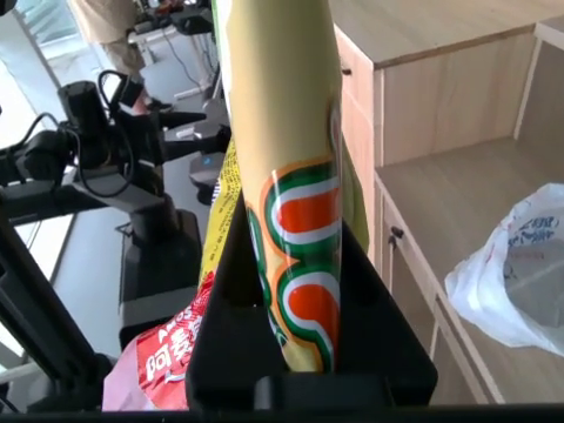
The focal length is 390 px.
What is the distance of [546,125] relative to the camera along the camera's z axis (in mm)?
869

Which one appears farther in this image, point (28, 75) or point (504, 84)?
point (28, 75)

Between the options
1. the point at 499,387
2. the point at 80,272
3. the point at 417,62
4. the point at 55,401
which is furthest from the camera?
the point at 80,272

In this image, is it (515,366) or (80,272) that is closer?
(515,366)

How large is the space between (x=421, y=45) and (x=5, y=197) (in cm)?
81.3

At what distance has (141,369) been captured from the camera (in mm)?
114

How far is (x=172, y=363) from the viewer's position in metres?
0.111

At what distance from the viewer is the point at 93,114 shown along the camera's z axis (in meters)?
0.530

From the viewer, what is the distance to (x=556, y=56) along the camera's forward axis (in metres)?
0.781

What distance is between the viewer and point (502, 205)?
76.6 centimetres

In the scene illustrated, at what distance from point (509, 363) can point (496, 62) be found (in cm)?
56.3

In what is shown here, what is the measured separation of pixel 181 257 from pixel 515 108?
29.81 inches

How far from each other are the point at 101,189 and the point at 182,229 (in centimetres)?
17.9

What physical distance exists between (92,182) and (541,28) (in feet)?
2.798

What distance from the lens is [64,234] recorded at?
6.790 ft

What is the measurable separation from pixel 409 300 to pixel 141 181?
2.882 feet

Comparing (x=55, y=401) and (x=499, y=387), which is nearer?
(x=55, y=401)

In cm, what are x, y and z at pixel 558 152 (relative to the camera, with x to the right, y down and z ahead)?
(56.6, -12.2, 83.5)

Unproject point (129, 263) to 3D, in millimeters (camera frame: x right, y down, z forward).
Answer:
(-272, 94, 663)

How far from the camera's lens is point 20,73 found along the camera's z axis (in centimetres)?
216.7

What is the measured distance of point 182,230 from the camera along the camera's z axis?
0.707 meters

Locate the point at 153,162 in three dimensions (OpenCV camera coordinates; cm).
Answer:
(-20.3, -7.7, 59.1)

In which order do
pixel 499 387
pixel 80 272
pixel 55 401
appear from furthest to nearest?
1. pixel 80 272
2. pixel 499 387
3. pixel 55 401
